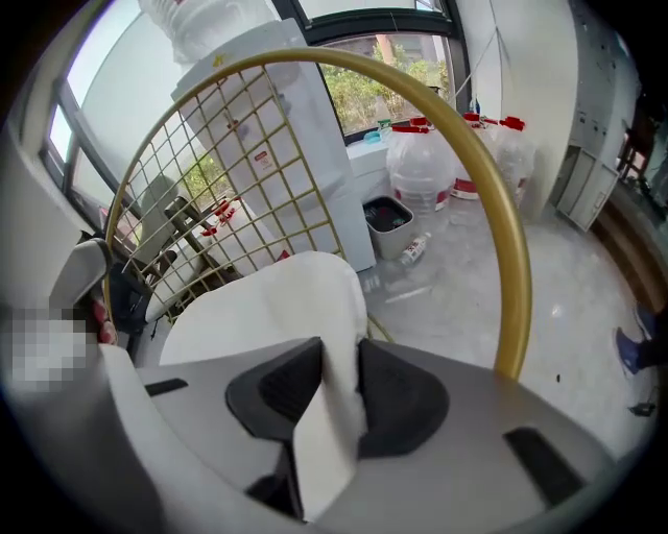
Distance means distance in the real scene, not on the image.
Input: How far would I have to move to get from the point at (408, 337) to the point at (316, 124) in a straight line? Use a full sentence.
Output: Between the point at (408, 337) and the point at (316, 124), the distance is 26.5 inches.
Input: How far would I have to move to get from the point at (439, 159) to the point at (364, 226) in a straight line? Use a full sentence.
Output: Between the point at (439, 159) and the point at (364, 226), the distance is 15.4 inches.
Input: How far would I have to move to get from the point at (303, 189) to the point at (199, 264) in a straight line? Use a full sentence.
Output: Between the point at (303, 189) and the point at (199, 264), the distance is 17.3 inches.
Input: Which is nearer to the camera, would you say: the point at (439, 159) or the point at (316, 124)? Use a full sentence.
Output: The nearer to the camera, of the point at (439, 159) and the point at (316, 124), is the point at (316, 124).
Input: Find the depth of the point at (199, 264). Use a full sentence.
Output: From the viewpoint of this photo, the point at (199, 264) is 17.4 inches away.
